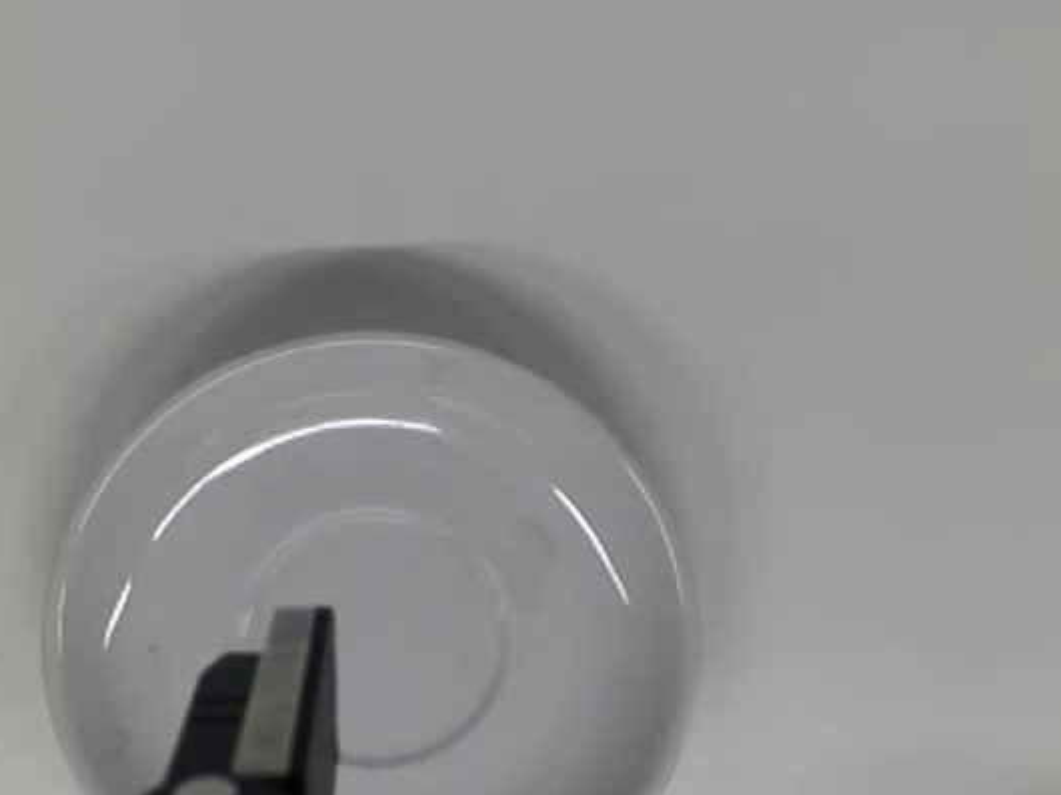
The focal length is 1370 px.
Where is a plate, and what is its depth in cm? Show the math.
Pixel: (377, 479)
Edge pixels: (65, 540), (690, 661)
Apparent size = √((690 - 65)² + (661 - 540)²) = 637 px
Actual size ≈ 14.6 cm
Depth = focal length × actual size / apparent size = 1370 × 14.6 / 637 = 31.4 cm
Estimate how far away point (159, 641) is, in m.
0.318
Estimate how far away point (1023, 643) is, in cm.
32.2
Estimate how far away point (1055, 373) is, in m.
0.309
